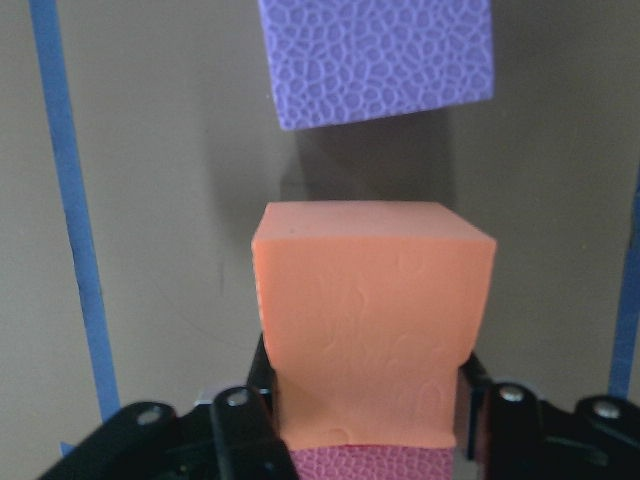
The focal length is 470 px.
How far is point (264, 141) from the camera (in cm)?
19.0
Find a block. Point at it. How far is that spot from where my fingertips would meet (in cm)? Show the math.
Where the fingertips would meet: pixel (361, 351), depth ≈ 15.9 cm
Block: pixel (352, 60), depth ≈ 12.3 cm
Forward = object depth - fingertip depth = 12.3 - 15.9 = -3.6 cm
Right of the fingertips ≈ -0.5 cm
Down from the fingertips ≈ -8.6 cm
Distance = √(forward² + right² + down²) = √((-3.6)² + (-0.5)² + (-8.6)²) = 9.3 cm
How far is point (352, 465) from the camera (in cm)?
14.9
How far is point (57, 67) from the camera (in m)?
0.183
